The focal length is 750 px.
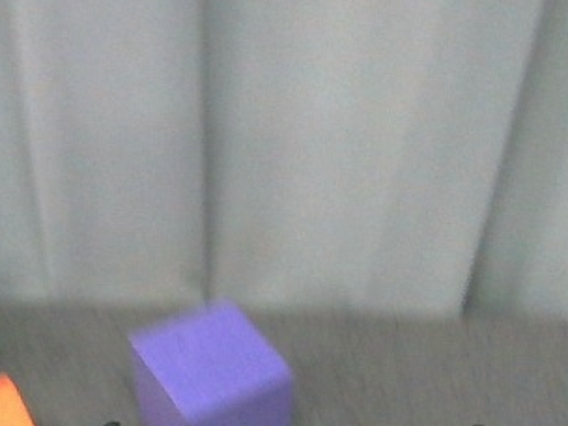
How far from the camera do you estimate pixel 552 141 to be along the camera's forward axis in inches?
17.59

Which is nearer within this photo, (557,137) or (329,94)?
(329,94)

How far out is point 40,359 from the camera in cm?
42.6

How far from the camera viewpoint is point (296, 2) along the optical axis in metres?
0.386

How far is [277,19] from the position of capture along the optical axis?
393 mm

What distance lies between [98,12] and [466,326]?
0.297 metres

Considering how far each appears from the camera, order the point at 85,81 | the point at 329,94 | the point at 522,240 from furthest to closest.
the point at 522,240
the point at 329,94
the point at 85,81

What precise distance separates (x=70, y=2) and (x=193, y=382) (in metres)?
0.187

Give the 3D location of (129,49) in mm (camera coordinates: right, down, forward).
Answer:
(-76, -80, 376)

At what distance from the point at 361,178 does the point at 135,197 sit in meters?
0.129

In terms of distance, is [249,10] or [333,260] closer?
[249,10]

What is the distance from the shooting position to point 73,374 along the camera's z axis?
0.419 metres

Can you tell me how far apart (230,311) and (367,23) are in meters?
0.157

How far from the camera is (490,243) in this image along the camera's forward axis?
49.2cm

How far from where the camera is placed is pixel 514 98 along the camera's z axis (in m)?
0.416

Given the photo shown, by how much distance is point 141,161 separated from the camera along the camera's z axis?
0.414m

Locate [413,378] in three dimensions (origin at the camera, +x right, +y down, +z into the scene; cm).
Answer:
(7.7, 9.9, 44.6)

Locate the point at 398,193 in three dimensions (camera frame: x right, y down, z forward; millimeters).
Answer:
(64, -10, 437)

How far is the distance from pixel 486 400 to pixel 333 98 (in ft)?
0.641

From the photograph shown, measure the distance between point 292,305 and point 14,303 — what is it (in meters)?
0.181

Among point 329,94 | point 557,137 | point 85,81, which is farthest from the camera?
point 557,137

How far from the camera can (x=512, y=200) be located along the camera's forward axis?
473 millimetres
